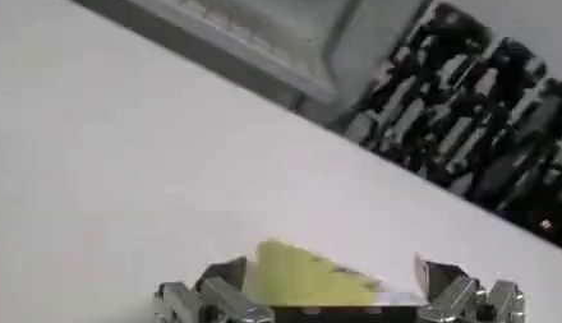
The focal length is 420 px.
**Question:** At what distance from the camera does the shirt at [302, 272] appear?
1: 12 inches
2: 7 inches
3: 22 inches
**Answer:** 1

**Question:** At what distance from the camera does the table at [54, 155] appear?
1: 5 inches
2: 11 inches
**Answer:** 2

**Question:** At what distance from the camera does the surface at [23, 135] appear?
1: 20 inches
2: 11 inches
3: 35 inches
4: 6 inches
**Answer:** 2

